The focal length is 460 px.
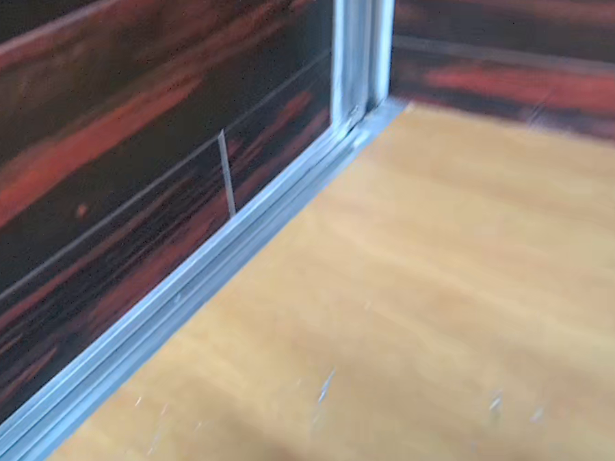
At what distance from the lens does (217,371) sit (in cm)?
25.9

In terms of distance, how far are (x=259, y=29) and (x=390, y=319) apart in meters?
0.260

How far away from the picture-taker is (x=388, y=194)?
380 millimetres

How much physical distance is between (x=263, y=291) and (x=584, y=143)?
29.0 cm

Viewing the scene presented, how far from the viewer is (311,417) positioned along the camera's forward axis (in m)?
0.237

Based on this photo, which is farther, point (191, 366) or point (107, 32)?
point (107, 32)

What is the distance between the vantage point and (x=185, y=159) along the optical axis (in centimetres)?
37.6

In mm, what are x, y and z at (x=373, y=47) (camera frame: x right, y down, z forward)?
(56, -158, 473)

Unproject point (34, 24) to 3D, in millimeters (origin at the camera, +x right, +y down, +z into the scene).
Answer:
(-150, -104, 244)

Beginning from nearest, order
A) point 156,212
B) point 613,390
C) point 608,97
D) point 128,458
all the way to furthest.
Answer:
point 128,458, point 613,390, point 156,212, point 608,97

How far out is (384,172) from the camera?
15.89 inches

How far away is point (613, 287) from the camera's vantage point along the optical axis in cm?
30.2

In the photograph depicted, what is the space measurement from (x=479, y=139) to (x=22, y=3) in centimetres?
35.7

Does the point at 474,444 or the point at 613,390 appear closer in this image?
the point at 474,444

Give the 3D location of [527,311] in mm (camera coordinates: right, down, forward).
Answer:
(125, 47, 290)

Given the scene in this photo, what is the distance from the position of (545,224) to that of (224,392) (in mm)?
245

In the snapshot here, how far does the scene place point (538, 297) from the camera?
0.973ft

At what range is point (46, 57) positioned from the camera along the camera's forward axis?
255mm

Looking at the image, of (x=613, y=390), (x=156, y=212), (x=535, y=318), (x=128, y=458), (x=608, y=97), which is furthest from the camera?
(x=608, y=97)

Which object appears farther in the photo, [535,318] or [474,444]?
[535,318]

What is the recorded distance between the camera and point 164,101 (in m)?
0.342

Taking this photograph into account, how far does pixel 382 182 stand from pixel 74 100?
9.31 inches

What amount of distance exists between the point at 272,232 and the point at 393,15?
0.226m
